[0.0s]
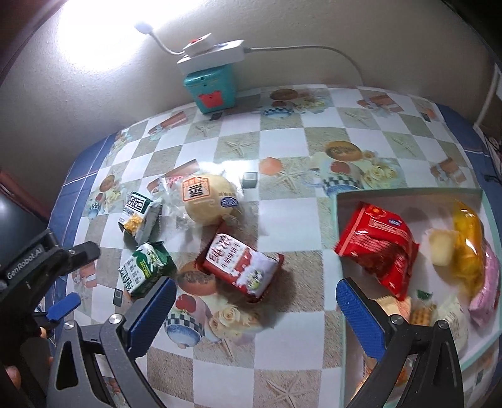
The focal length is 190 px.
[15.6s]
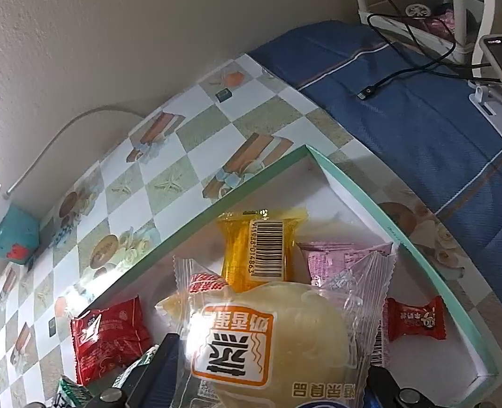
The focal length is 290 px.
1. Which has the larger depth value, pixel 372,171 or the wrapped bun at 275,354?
Pixel 372,171
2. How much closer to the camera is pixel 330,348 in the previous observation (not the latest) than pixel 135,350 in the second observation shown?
7 cm
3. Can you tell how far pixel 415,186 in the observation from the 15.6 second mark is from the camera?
22 cm
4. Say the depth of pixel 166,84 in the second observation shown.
44 cm
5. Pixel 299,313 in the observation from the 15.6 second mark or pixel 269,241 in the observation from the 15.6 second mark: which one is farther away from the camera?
Pixel 269,241 in the observation from the 15.6 second mark
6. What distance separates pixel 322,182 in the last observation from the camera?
25 cm
